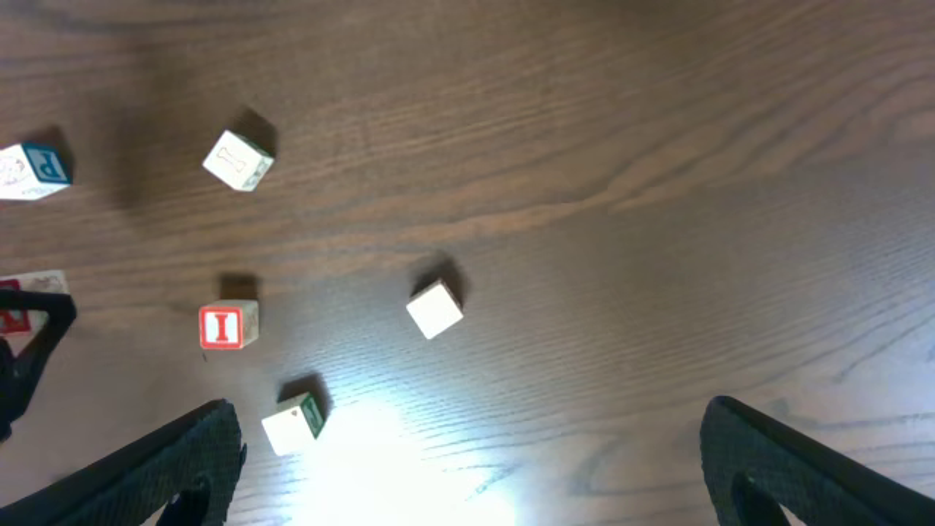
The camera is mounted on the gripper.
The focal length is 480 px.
To pan the camera from the pale block at (433, 307) toward the printed block at (34, 177), which way should it turn, right or left?
a) left
b) right
Answer: a
Suppose you tipped the photo onto its side so its top edge faced right. Which of the printed block at (34, 177) or the pale block at (433, 307) would sit nearer the right edge?
a) the pale block
b) the printed block
Answer: b
If the image were displayed upside down on a monitor, which of the pale block at (433, 307) or the printed block at (34, 177) would a viewer see further down the screen?
a) the pale block
b) the printed block
Answer: b
Knock the printed block at (34, 177) into the pale block at (433, 307): which way does the pale block at (433, 307) go on camera, left or right?
a) right
b) left
Answer: a
